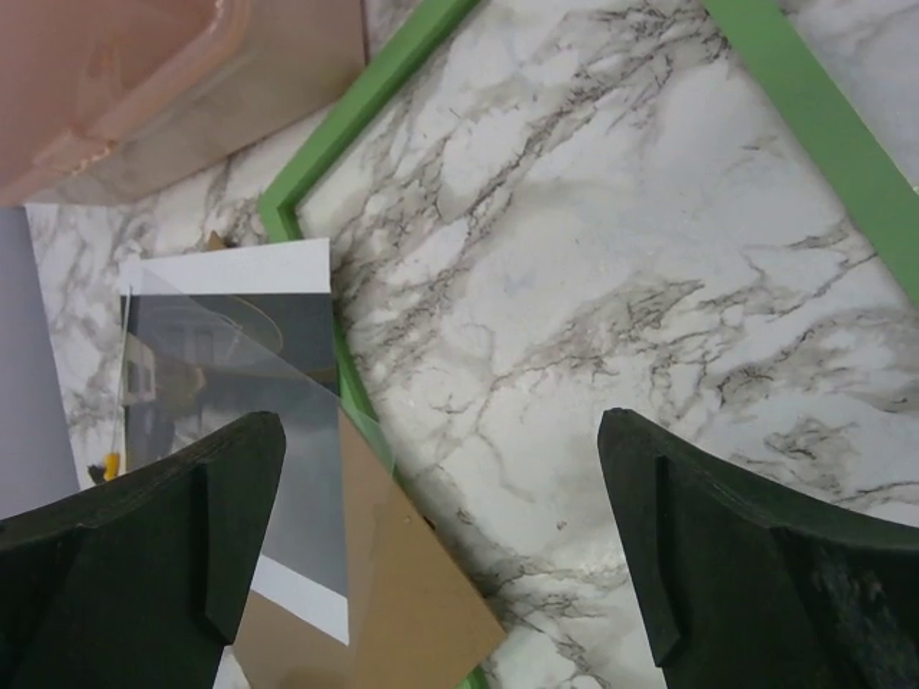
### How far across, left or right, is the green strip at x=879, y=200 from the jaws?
The lateral move that lines the hand up with the green strip at x=879, y=200 is 175 millimeters to the right.

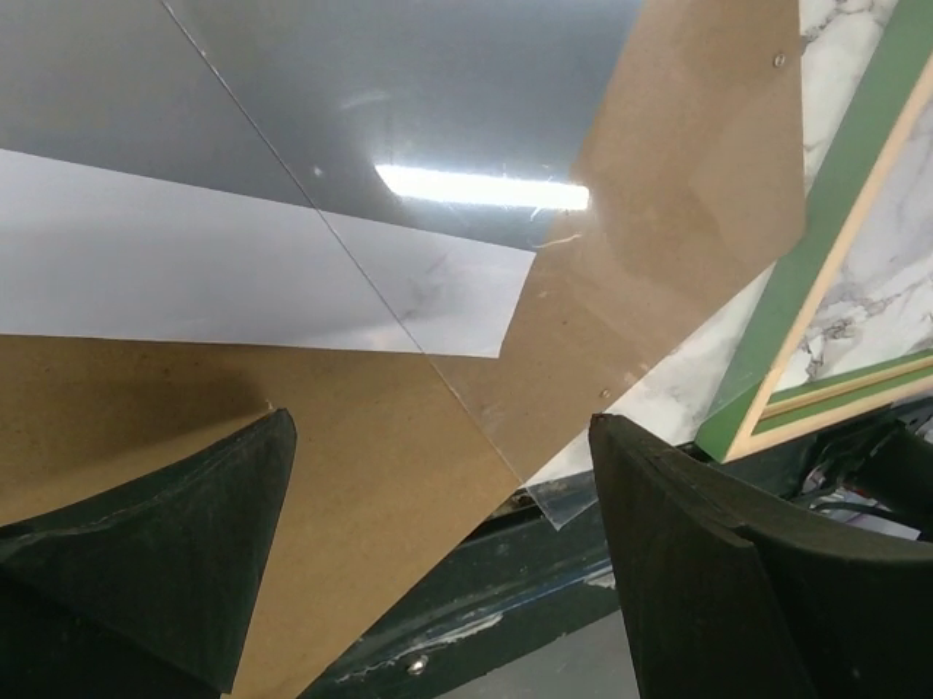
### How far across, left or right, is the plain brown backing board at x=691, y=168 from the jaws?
The lateral move that lines the hand up with the plain brown backing board at x=691, y=168 is 83 millimeters to the right.

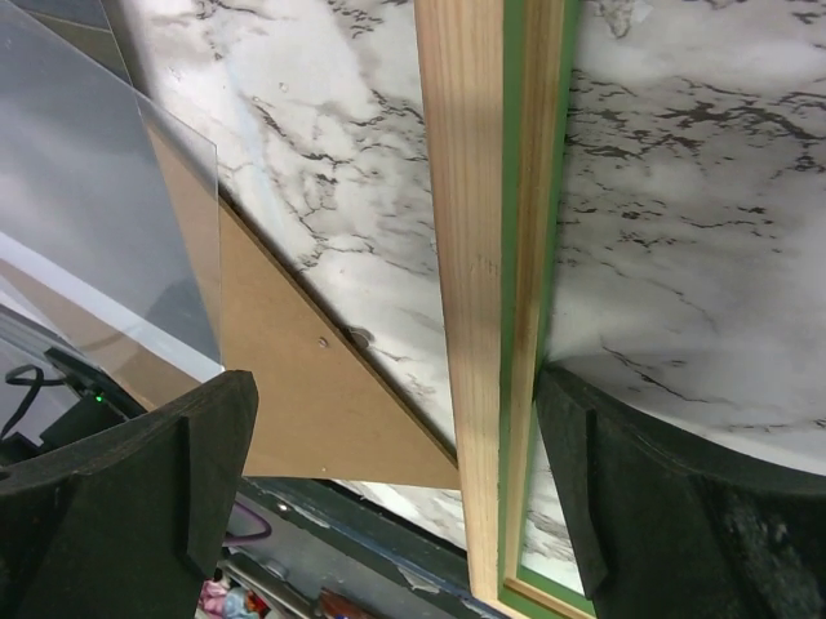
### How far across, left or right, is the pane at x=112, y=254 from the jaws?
The lateral move that lines the hand up with the pane at x=112, y=254 is 141 millimeters to the left.

